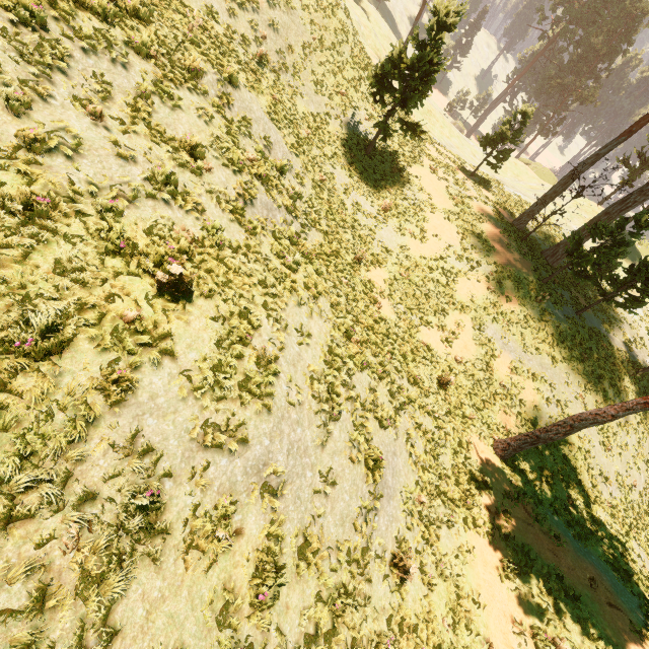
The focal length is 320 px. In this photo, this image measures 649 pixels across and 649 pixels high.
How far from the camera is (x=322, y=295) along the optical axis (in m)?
11.2

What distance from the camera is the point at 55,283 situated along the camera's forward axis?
4812 millimetres

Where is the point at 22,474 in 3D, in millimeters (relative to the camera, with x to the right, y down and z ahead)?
(-3345, 1658, 3598)

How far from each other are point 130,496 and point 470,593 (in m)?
11.0

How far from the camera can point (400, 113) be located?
92.6 ft

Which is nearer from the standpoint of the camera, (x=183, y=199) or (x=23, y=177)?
(x=23, y=177)

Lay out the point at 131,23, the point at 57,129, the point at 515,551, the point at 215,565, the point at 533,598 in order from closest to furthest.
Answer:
the point at 215,565 < the point at 57,129 < the point at 131,23 < the point at 533,598 < the point at 515,551

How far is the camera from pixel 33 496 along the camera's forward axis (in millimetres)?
3654

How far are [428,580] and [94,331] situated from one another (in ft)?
35.3

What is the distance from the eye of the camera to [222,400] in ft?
19.3

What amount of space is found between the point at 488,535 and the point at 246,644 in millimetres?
10505

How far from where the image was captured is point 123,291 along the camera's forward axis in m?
5.50

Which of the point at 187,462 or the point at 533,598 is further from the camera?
the point at 533,598

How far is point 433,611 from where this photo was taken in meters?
8.81

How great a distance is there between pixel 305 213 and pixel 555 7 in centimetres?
7453

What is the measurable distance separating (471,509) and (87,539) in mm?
12679

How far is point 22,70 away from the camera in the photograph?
19.8ft

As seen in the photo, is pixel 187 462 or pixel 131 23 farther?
pixel 131 23

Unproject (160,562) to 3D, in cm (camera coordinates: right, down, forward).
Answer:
(-224, 325, 444)

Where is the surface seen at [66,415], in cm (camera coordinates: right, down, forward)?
(-327, 115, 412)

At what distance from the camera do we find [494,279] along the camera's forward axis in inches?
793

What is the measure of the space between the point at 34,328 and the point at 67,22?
24.7ft

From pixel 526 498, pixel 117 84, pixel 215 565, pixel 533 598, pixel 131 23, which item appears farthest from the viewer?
pixel 526 498
